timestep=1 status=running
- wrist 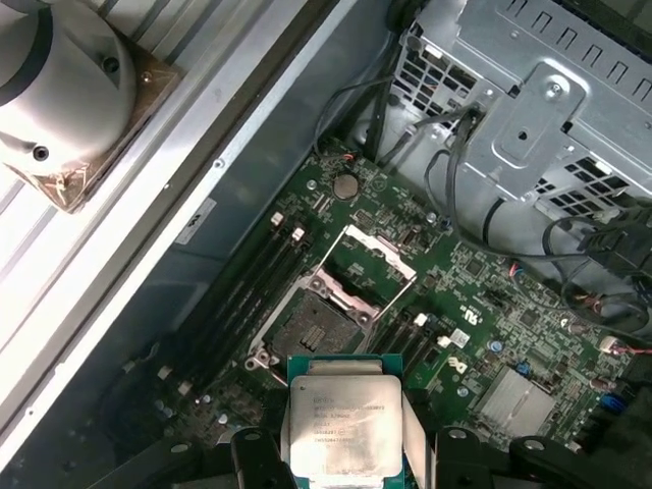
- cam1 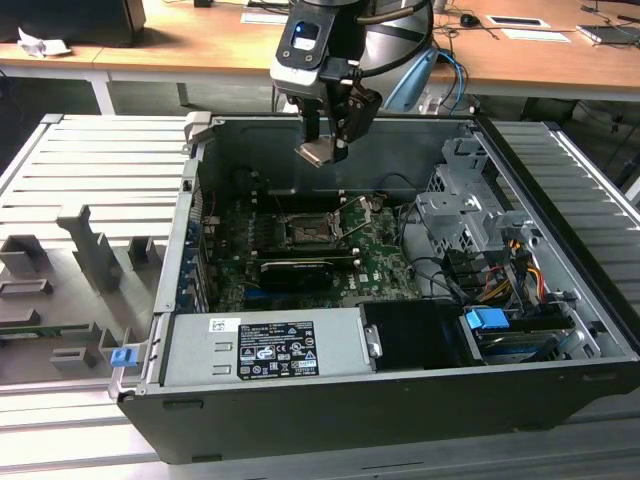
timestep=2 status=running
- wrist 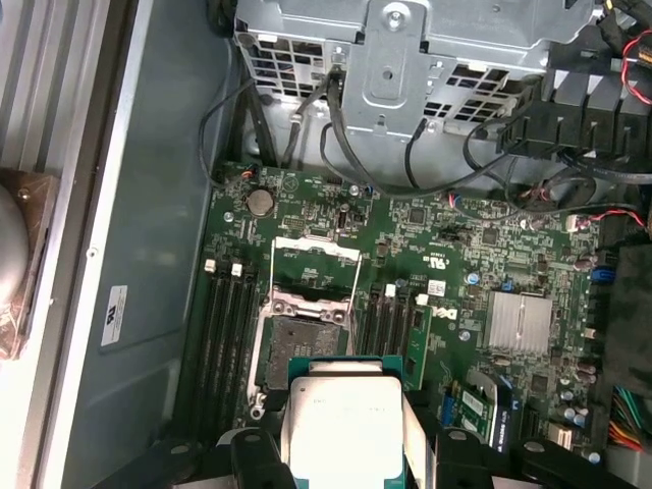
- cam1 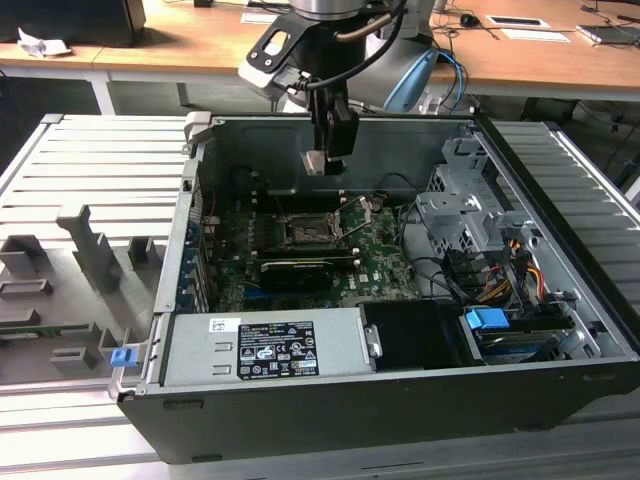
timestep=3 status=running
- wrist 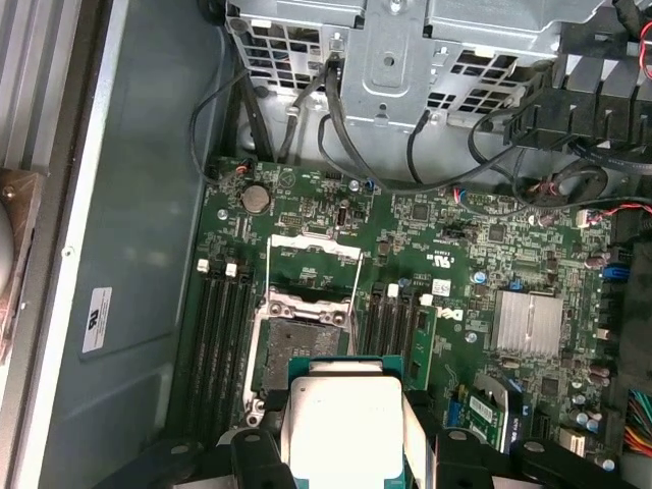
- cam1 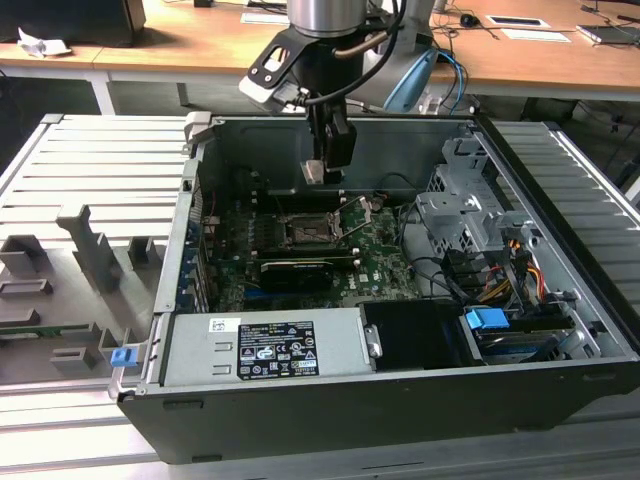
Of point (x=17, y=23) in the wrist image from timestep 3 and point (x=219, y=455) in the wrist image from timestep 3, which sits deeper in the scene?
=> Looking at point (x=17, y=23) in the wrist image from timestep 3 and point (x=219, y=455) in the wrist image from timestep 3, the one further back is point (x=17, y=23) in the wrist image from timestep 3.
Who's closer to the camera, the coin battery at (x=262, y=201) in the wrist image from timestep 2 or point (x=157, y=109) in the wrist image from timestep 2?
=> Out of the coin battery at (x=262, y=201) in the wrist image from timestep 2 and point (x=157, y=109) in the wrist image from timestep 2, closest to the camera is point (x=157, y=109) in the wrist image from timestep 2.
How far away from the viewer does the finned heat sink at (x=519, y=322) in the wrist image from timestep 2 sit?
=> The finned heat sink at (x=519, y=322) in the wrist image from timestep 2 has a depth from the camera of 30.0 centimetres.
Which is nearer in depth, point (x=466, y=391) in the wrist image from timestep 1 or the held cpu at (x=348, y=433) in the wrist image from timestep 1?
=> When point (x=466, y=391) in the wrist image from timestep 1 and the held cpu at (x=348, y=433) in the wrist image from timestep 1 are compared by distance to the camera, the closer is the held cpu at (x=348, y=433) in the wrist image from timestep 1.
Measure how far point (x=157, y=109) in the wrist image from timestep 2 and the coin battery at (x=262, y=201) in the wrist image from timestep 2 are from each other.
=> A string stretched from point (x=157, y=109) in the wrist image from timestep 2 to the coin battery at (x=262, y=201) in the wrist image from timestep 2 would measure 11.3 centimetres.
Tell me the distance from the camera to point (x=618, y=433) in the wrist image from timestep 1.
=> Measured from the camera, point (x=618, y=433) in the wrist image from timestep 1 is 28.4 centimetres away.
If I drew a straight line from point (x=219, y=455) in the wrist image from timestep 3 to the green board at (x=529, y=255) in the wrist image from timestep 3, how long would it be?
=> The actual distance between point (x=219, y=455) in the wrist image from timestep 3 and the green board at (x=529, y=255) in the wrist image from timestep 3 is close to 26.7 centimetres.
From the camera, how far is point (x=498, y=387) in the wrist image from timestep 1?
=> By my estimate, point (x=498, y=387) in the wrist image from timestep 1 is 30.9 centimetres from the camera.
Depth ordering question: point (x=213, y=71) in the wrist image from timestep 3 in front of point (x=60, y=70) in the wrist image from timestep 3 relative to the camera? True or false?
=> True.
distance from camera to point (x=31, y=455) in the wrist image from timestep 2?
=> Along the camera's viewing axis, point (x=31, y=455) in the wrist image from timestep 2 is 16.1 centimetres out.
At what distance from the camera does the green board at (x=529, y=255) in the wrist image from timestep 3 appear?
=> The distance from the camera to the green board at (x=529, y=255) in the wrist image from timestep 3 is 29.8 centimetres.
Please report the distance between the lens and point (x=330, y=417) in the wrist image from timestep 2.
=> The distance from the camera to point (x=330, y=417) in the wrist image from timestep 2 is 15.1 centimetres.
